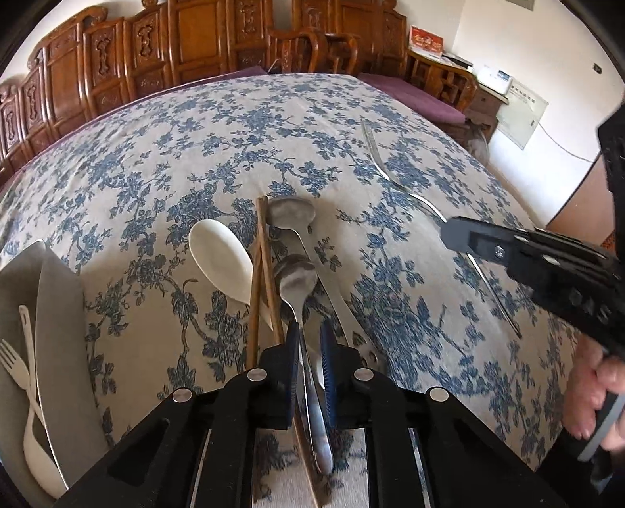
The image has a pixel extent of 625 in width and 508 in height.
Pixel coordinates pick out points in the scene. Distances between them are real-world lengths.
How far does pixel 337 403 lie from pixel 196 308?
0.11 meters

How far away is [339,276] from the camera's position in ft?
0.55

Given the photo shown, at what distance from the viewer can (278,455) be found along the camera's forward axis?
3.81 inches

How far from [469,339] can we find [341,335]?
10.0cm

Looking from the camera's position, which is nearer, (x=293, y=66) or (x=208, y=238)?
(x=208, y=238)

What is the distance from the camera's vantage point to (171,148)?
249 mm

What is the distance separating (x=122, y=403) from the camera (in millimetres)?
95

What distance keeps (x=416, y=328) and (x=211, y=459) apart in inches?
5.77

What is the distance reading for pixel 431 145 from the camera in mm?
320

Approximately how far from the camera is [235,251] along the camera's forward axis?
0.509 feet

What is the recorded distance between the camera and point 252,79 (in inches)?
17.42

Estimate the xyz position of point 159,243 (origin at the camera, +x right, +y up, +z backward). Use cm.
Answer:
(-12.1, 1.0, -16.7)

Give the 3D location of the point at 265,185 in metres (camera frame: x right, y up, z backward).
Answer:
(-0.042, 0.063, -0.215)

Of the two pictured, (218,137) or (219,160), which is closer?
(219,160)

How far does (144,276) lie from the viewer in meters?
0.15

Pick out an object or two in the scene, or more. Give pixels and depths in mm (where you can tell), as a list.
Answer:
- white spoon (221,261): 151 mm
- grey tray (57,314)

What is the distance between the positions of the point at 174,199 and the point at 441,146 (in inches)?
15.06

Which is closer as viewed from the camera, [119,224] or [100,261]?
[100,261]
